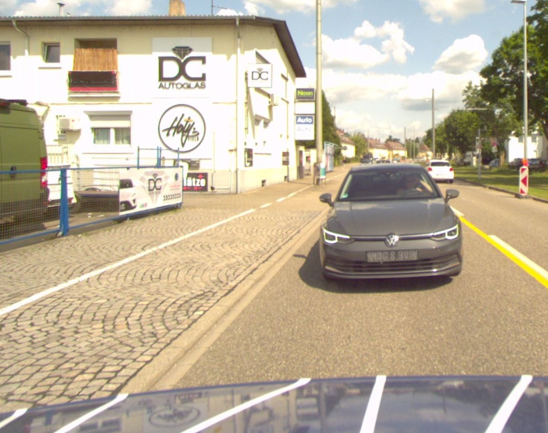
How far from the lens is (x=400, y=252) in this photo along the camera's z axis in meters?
4.65

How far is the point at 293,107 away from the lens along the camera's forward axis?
27599mm

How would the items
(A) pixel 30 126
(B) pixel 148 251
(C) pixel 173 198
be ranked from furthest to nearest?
(C) pixel 173 198 → (A) pixel 30 126 → (B) pixel 148 251

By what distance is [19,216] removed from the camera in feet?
27.4

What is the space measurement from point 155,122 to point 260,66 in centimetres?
494

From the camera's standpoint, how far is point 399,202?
6.62 metres

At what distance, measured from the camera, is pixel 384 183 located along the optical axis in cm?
609

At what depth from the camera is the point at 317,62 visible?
74.7 feet

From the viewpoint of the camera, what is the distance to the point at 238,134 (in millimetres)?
18465

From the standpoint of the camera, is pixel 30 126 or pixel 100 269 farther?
pixel 30 126

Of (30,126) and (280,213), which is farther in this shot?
(280,213)

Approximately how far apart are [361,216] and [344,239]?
76 cm

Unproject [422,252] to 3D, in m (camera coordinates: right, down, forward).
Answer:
(1.67, 0.41, 4.63)

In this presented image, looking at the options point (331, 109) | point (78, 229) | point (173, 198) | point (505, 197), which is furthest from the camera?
point (331, 109)

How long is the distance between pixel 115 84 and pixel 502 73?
31664mm

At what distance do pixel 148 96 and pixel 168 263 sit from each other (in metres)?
13.5

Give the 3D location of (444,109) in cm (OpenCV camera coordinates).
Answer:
(2059, -1279, 4787)

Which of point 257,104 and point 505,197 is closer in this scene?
point 505,197

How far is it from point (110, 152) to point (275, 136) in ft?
24.7

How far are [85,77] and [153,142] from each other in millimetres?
3702

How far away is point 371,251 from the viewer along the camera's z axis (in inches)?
185

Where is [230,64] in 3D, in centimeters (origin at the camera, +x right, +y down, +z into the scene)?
(-164, -632, 1821)

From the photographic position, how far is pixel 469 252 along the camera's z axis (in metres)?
6.85
